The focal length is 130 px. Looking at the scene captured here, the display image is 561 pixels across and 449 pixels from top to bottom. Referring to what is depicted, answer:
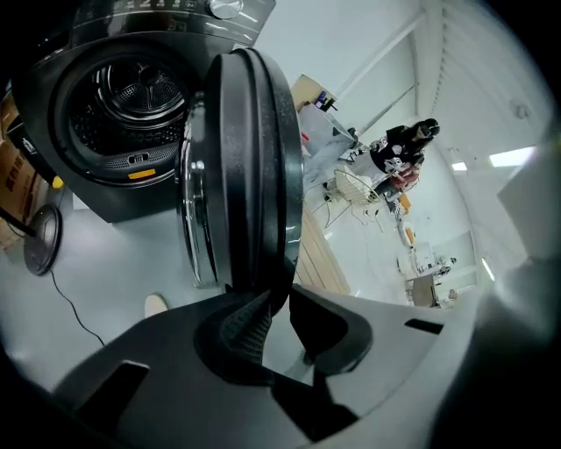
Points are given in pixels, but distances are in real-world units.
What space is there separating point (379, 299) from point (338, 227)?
1385mm

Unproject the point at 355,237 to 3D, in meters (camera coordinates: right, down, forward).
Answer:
(1.171, 0.224, 1.879)

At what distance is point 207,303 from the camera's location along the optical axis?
60 mm

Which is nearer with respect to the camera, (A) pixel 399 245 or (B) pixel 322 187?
(B) pixel 322 187

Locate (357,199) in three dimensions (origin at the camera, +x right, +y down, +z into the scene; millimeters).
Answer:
(780, -235, 1212)

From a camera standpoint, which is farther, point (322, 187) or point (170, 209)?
point (322, 187)

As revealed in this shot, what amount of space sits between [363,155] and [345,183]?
62.7cm

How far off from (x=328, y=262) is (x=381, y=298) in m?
1.531

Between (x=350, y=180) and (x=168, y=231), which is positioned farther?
(x=350, y=180)

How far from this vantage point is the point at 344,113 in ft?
5.482

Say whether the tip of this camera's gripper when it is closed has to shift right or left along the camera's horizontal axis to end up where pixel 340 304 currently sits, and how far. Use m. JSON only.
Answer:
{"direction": "right", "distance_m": 0.025}

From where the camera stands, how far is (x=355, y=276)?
1545 millimetres

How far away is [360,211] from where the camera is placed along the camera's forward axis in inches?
90.42

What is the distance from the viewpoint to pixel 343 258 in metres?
1.555

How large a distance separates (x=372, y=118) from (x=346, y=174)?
240.3cm

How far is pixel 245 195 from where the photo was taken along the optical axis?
7.6cm

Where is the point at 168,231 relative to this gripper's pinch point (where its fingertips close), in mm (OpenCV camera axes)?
(-564, -7, 439)

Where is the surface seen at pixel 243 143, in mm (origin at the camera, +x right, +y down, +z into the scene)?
(-21, -46, 68)

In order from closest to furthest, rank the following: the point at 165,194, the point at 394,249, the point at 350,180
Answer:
the point at 165,194 < the point at 350,180 < the point at 394,249

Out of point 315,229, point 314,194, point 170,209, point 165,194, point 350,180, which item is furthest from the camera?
point 314,194

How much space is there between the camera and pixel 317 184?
1901mm

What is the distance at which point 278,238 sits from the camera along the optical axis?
8.5cm

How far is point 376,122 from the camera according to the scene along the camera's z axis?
7.030 ft

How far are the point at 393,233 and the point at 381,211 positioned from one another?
0.674m

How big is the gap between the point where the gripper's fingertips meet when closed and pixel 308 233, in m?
1.163

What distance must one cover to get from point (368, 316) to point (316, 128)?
4.731 feet

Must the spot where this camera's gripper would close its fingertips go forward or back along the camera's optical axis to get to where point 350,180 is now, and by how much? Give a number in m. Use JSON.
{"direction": "forward", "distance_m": 0.962}
